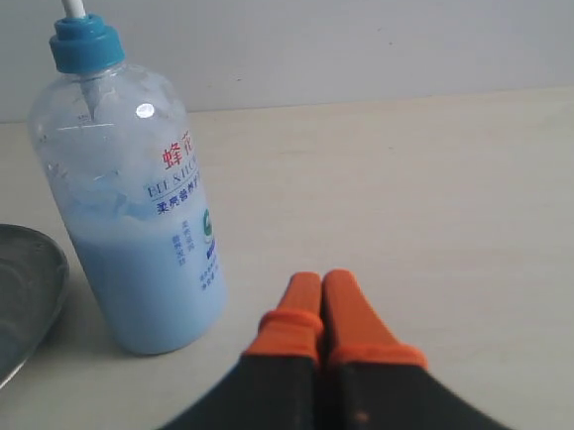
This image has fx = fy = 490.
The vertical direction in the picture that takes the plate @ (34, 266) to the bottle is up.
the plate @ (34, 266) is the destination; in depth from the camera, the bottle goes farther
